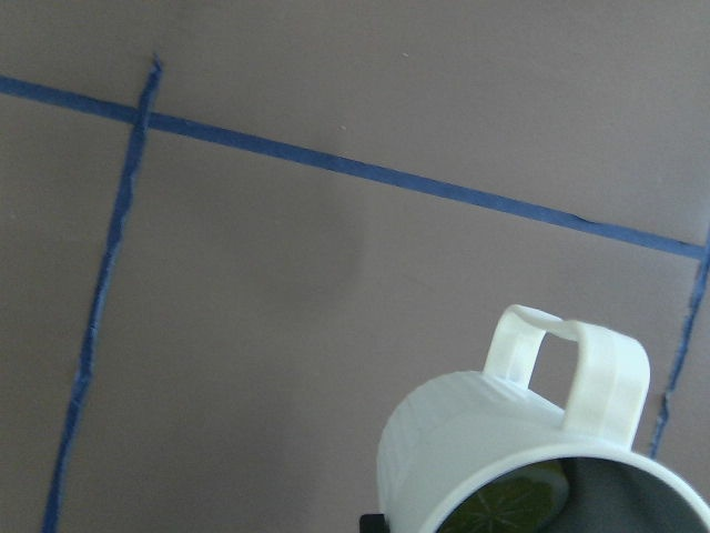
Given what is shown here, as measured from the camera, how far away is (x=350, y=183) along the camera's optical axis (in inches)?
12.74

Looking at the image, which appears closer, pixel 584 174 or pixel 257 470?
pixel 257 470

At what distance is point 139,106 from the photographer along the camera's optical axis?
0.989 ft

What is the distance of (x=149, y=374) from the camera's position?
12.22 inches

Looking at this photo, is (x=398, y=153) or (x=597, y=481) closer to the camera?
(x=597, y=481)

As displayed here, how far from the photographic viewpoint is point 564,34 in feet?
1.12

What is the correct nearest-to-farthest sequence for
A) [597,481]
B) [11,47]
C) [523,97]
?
1. [597,481]
2. [11,47]
3. [523,97]

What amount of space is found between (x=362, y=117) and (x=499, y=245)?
12.3 cm

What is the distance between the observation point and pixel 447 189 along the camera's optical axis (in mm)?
334

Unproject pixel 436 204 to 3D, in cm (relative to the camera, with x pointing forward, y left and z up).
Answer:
(33.3, -5.2, 4.2)

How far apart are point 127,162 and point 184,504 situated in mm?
210

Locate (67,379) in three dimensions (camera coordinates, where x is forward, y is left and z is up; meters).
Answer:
(0.304, 0.170, -0.065)

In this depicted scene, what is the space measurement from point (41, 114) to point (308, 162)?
0.506ft

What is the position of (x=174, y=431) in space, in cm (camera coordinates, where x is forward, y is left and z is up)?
(31.4, 11.0, -9.9)

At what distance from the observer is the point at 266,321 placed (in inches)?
12.58

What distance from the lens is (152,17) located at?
0.30 m

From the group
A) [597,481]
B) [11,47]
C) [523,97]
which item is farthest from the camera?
[523,97]

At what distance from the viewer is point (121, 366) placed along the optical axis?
1.011 feet

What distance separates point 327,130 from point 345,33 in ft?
0.20

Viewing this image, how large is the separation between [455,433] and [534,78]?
0.851ft

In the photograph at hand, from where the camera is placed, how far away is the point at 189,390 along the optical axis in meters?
0.31

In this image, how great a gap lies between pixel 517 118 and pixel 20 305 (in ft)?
1.07
